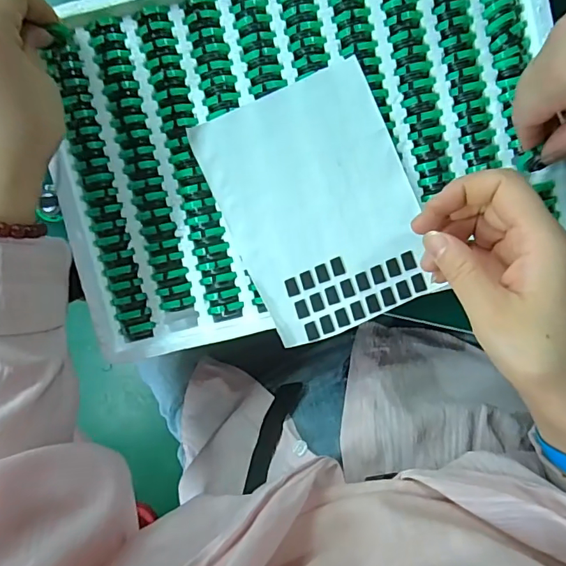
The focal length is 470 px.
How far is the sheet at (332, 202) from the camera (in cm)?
33.5
